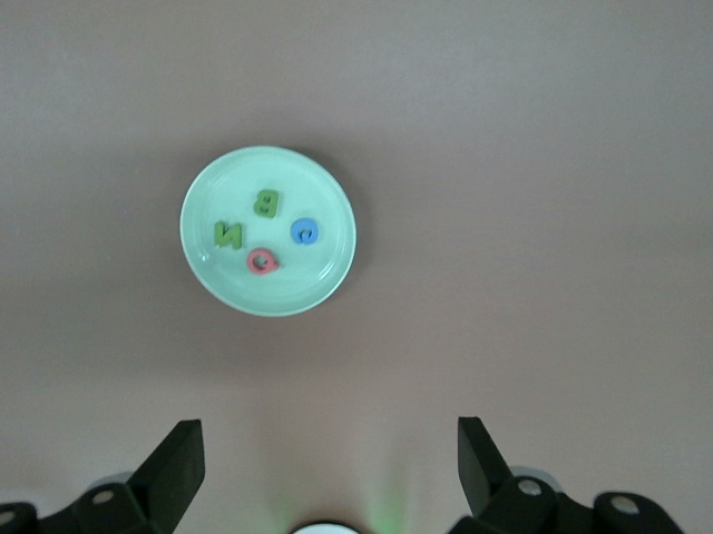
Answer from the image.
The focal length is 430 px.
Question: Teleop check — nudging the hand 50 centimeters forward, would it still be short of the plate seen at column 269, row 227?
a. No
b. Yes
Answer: a. No

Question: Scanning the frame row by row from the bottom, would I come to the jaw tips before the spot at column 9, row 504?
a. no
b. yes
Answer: a. no

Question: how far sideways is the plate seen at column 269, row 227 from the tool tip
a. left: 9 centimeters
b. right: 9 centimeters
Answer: a. left: 9 centimeters

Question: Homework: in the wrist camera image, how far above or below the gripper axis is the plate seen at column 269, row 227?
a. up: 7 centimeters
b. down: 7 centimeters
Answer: a. up: 7 centimeters

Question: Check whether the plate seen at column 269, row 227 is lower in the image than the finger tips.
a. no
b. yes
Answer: a. no

